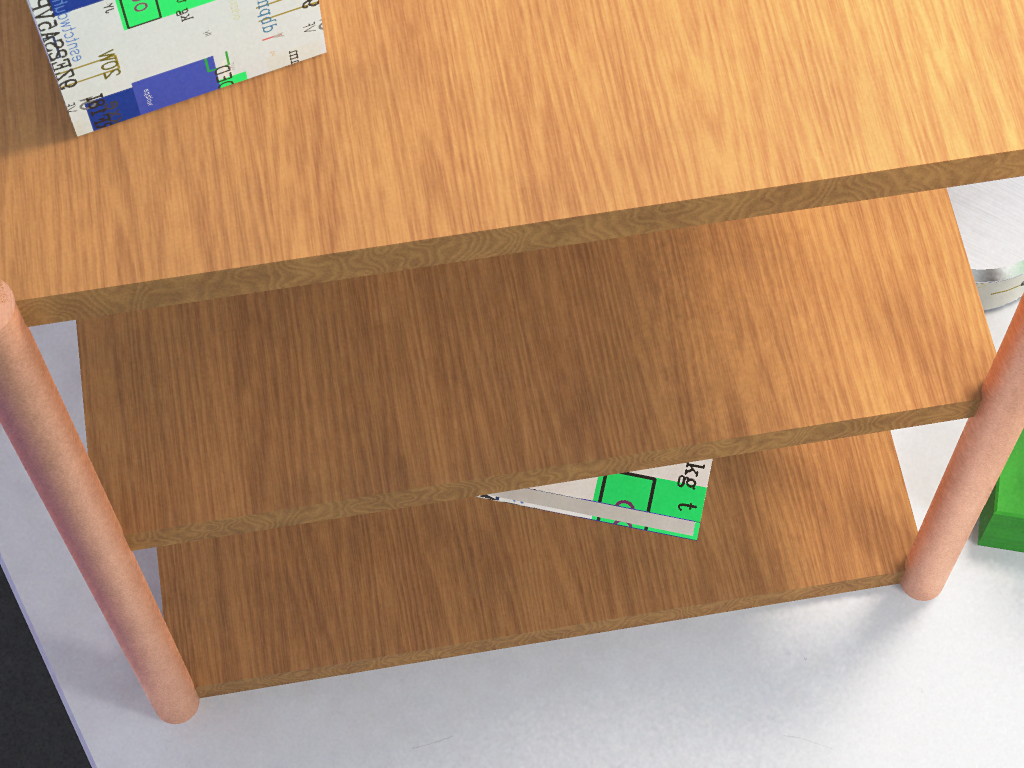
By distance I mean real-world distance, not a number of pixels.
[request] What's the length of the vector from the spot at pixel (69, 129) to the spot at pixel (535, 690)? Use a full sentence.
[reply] The spot at pixel (69, 129) and the spot at pixel (535, 690) sit about 0.371 meters from each other.
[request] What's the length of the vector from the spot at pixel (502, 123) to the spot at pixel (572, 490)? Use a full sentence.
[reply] The spot at pixel (502, 123) and the spot at pixel (572, 490) sit about 0.310 meters from each other.
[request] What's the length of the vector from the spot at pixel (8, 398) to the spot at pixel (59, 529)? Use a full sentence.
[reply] The spot at pixel (8, 398) and the spot at pixel (59, 529) sit about 0.102 meters from each other.
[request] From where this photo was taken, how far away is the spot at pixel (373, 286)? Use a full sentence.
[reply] The range from the camera to the spot at pixel (373, 286) is 0.745 meters.
